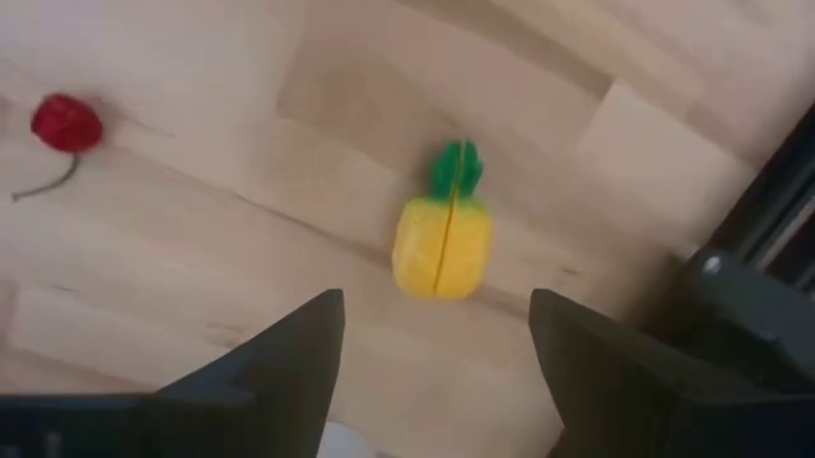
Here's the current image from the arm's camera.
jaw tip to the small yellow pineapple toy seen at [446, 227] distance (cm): 9
